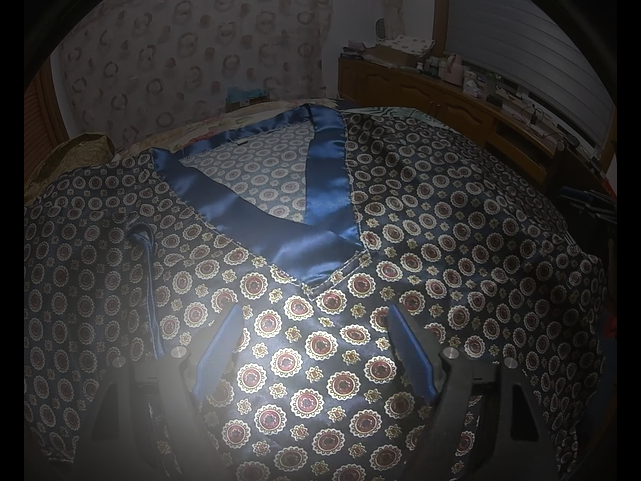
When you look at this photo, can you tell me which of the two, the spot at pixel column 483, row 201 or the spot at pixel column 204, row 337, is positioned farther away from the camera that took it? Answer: spot at pixel column 483, row 201
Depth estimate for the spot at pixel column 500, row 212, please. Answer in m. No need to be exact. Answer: 0.15
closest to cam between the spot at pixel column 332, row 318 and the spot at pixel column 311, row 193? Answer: spot at pixel column 332, row 318
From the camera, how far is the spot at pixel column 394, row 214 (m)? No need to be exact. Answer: 0.16
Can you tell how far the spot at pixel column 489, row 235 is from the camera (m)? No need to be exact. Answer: 0.14
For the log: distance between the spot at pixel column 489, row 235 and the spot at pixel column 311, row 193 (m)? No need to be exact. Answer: 0.15
